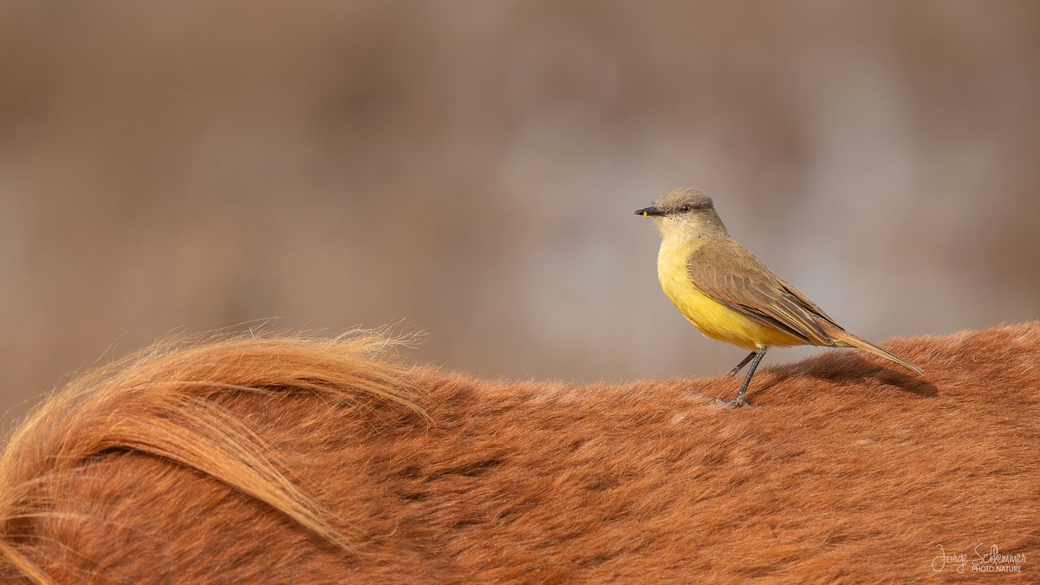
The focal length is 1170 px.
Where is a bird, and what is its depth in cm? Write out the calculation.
Position in the image: (735, 288)
Endpoints: (635, 211), (919, 373)
Apparent size = √((919 − 635)² + (373 − 211)²) = 327 px
Physical size ≈ 18.3 cm
Depth = focal length × physical size / apparent size = 1170 × 18.3 / 327 = 65.5 cm
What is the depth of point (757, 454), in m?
0.531
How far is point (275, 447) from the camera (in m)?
0.479
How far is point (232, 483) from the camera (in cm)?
45.7
